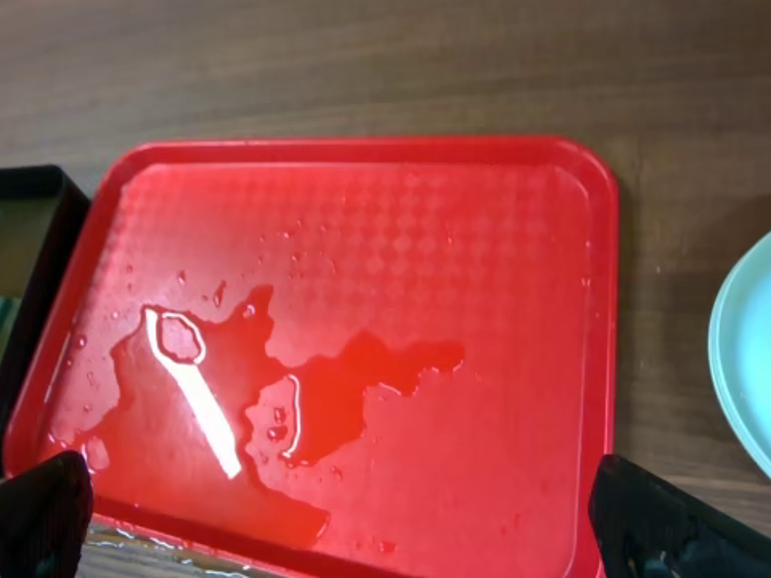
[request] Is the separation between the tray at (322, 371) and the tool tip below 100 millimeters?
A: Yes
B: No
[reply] B
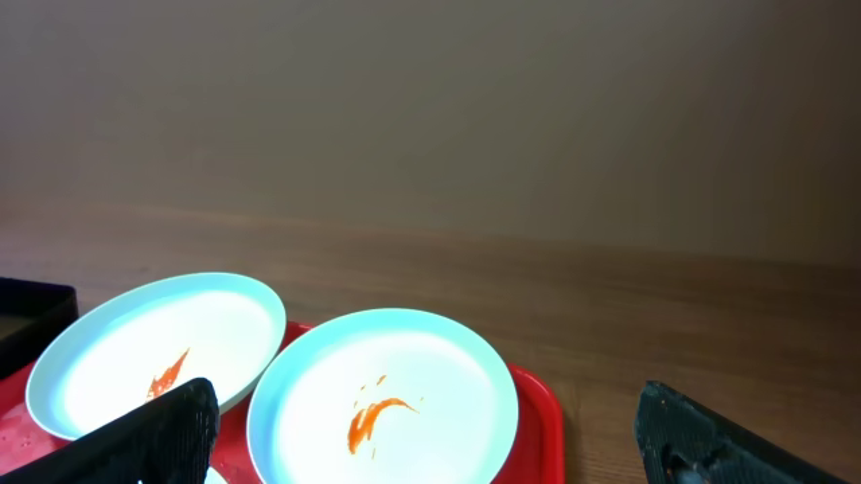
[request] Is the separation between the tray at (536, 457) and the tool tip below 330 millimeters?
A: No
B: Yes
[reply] B
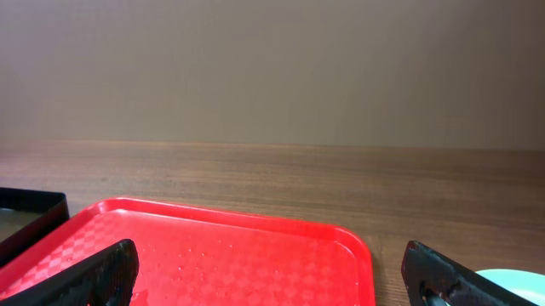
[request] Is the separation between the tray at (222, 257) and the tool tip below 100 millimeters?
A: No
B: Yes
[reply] A
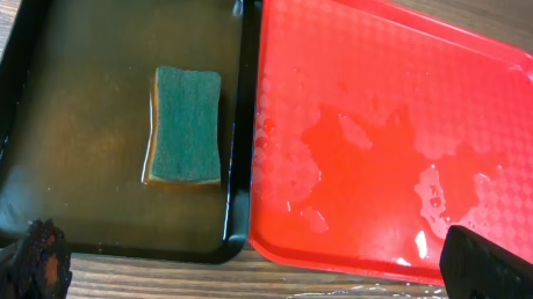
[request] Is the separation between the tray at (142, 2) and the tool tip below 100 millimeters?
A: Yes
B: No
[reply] B
